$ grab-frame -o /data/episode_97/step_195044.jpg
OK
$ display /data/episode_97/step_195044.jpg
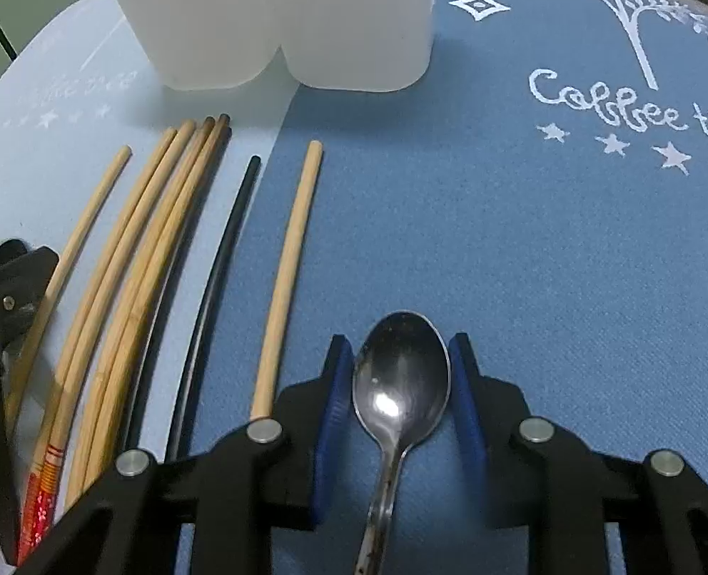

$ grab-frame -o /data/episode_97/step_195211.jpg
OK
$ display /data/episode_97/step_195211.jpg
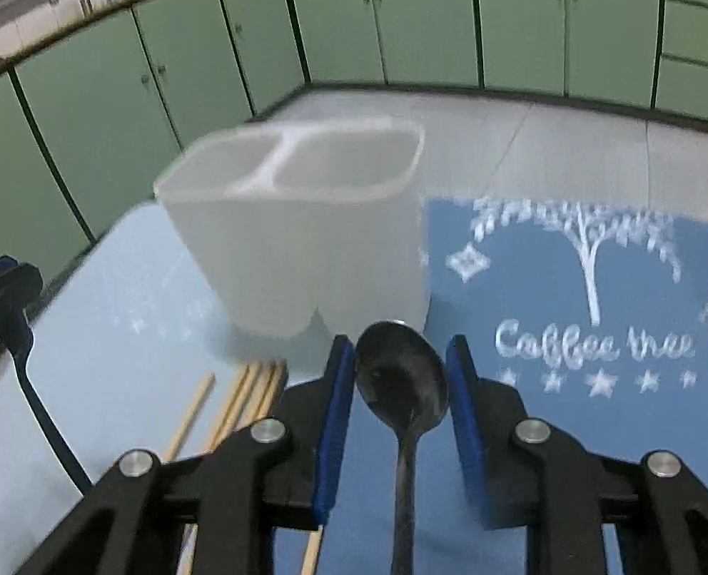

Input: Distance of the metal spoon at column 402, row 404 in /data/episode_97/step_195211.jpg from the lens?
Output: 0.118 meters
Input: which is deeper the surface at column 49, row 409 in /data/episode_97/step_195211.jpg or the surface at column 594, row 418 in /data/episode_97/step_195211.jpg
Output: the surface at column 49, row 409 in /data/episode_97/step_195211.jpg
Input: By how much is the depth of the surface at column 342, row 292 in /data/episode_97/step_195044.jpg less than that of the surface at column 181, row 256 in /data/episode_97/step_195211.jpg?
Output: 0.250 meters
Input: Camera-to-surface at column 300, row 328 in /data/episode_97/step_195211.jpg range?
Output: 0.298 meters
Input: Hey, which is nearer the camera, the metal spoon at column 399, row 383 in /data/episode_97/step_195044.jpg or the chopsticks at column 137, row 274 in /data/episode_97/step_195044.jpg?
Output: the metal spoon
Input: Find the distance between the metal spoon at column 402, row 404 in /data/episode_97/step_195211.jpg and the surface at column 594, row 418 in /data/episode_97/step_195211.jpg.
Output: 0.153 meters
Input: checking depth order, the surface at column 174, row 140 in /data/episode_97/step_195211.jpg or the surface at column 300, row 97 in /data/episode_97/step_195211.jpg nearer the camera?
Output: the surface at column 174, row 140 in /data/episode_97/step_195211.jpg
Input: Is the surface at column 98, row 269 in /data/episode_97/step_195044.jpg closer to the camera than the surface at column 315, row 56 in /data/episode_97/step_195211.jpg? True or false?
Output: true
